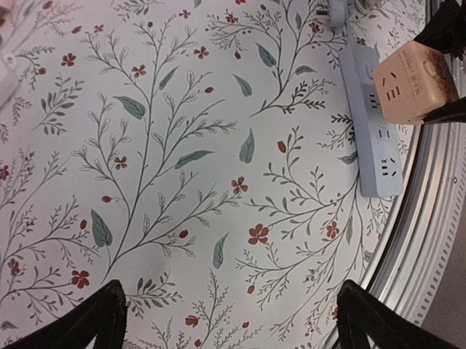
- How should the jaws travel relative to themselves to get to the beige cube plug adapter @ (415, 85)? A rough figure will do.
- right 140 millimetres, then up 85 millimetres, then forward 99 millimetres
